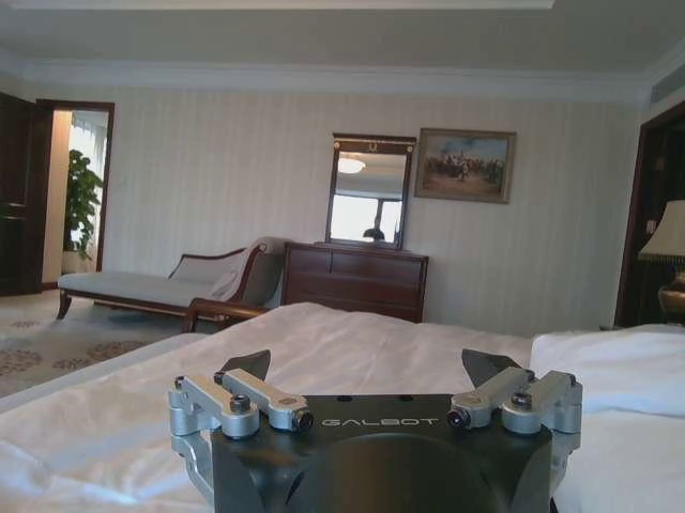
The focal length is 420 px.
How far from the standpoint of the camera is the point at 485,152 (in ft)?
11.609

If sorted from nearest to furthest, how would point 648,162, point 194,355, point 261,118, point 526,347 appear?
point 194,355
point 526,347
point 648,162
point 261,118

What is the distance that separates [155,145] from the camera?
4053 millimetres

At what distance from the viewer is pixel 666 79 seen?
3.017 meters

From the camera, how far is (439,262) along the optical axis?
3.638 metres

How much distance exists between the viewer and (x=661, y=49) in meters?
2.901

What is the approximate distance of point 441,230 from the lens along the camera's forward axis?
142.81 inches

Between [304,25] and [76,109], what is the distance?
2.648 m

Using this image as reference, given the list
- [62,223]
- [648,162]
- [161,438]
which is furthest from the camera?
[62,223]

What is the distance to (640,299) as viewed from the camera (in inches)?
126.07

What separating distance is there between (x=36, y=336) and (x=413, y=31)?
3.405 m

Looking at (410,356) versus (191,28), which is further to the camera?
(191,28)

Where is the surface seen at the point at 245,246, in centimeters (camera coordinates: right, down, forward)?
(-91.4, -14.5, 392.3)

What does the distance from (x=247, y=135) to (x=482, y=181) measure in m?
2.138

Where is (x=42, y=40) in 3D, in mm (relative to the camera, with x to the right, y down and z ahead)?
(-2674, -1970, 3716)

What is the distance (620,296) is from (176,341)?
3256 millimetres

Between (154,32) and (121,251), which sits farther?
(121,251)

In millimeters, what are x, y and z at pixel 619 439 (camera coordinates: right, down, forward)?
(272, 176, 414)

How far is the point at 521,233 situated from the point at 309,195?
185.1 cm

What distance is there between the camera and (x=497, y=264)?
139.93 inches

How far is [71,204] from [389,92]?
346.9cm

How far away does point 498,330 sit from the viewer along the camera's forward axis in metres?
3.557

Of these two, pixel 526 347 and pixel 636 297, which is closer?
pixel 526 347
